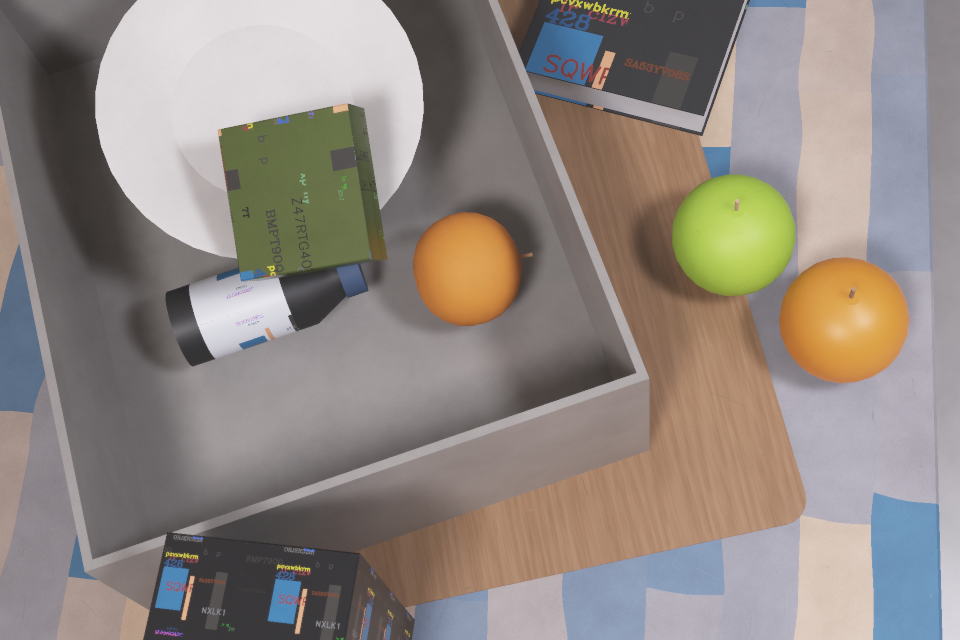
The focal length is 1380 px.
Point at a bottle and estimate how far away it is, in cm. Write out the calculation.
Position in the image: (254, 309)
Edge pixels: (173, 331), (360, 267)
Size in pixels = √((360 - 173)² + (331 - 267)²) = 198 px
Actual size ≈ 11.7 cm
Depth = focal length × actual size / size in pixels = 1380 × 11.7 / 198 = 81.5 cm
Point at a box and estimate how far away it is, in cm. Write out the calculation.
Position in the image: (302, 193)
Edge pixels: (290, 115), (314, 271)
Size in pixels = √((314 - 290)² + (271 - 115)²) = 158 px
Actual size ≈ 8.6 cm
Depth = focal length × actual size / size in pixels = 1380 × 8.6 / 158 = 75.1 cm
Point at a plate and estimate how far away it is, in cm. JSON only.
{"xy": [240, 79], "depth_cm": 81.9}
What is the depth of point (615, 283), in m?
0.851
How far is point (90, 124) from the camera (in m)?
0.937
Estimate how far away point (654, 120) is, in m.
0.891
